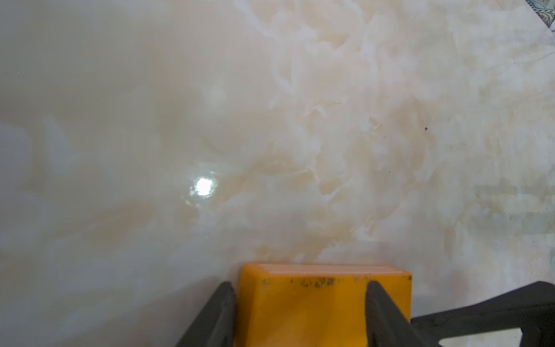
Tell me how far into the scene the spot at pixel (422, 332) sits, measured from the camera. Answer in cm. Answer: 14.0cm
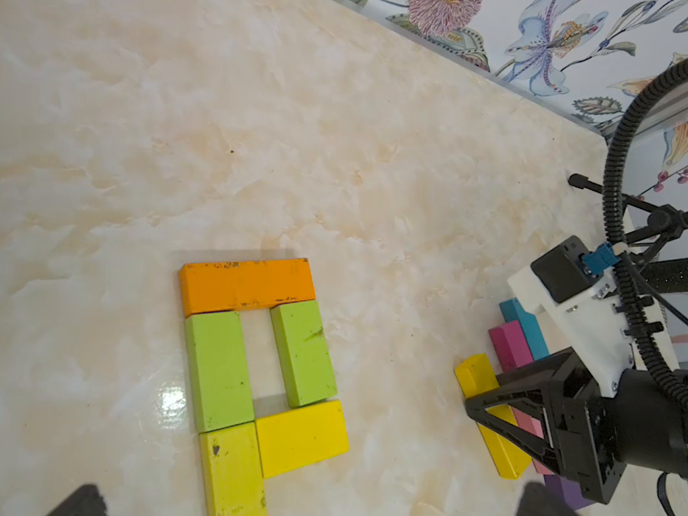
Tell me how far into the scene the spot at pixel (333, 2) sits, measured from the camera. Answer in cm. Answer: 42.6cm
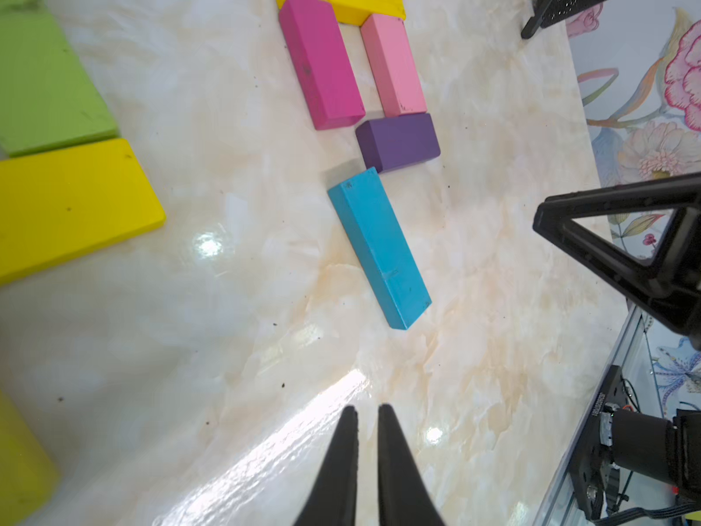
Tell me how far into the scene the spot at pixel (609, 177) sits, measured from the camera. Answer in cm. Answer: 50.2cm
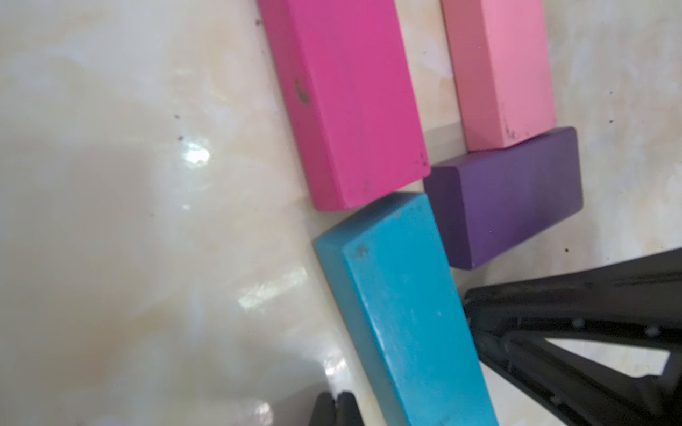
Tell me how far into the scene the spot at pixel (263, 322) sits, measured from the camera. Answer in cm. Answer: 8.8cm
